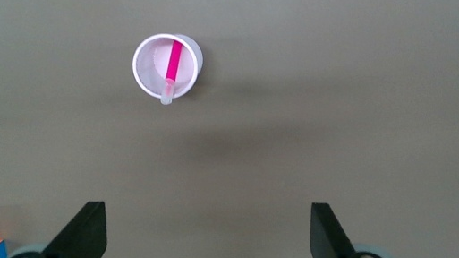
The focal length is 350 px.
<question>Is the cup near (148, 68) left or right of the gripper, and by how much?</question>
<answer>left 0.114 m</answer>
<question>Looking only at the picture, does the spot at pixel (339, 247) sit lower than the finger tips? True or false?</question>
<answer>true</answer>
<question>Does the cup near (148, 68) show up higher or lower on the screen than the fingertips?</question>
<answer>higher</answer>
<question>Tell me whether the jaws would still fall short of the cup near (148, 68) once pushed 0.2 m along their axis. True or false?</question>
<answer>true</answer>
